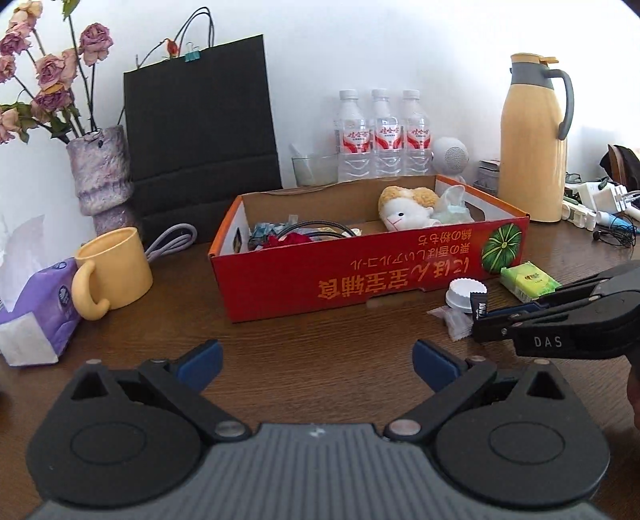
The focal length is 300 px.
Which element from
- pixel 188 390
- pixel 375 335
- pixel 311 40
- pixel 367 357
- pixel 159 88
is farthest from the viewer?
pixel 311 40

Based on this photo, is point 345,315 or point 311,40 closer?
point 345,315

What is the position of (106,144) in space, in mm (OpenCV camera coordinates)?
(-370, -216, 390)

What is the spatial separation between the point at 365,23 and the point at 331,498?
2.181ft

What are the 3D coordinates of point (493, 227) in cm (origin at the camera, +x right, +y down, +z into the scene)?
(17.4, -4.1, 26.1)

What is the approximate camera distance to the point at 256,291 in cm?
25.5

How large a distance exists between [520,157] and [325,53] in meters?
0.407

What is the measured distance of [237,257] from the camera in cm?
23.7

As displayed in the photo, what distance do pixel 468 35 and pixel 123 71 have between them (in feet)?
2.444

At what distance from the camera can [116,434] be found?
0.046 m

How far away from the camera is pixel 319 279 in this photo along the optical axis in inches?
10.20

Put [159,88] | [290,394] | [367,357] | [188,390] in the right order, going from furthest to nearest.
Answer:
[159,88], [367,357], [290,394], [188,390]

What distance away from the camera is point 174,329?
0.271 metres

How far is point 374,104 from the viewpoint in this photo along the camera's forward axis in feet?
1.626

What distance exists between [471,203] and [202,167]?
16.17 inches

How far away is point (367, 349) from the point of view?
0.228m

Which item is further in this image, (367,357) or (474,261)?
(474,261)

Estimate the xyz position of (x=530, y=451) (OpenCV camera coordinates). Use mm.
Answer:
(42, 36, 39)

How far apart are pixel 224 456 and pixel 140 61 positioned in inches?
23.84

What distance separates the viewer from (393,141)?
50.7 cm

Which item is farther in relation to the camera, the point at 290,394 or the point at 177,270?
the point at 177,270

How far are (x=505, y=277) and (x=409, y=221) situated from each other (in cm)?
14.1

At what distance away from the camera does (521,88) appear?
36.2 centimetres
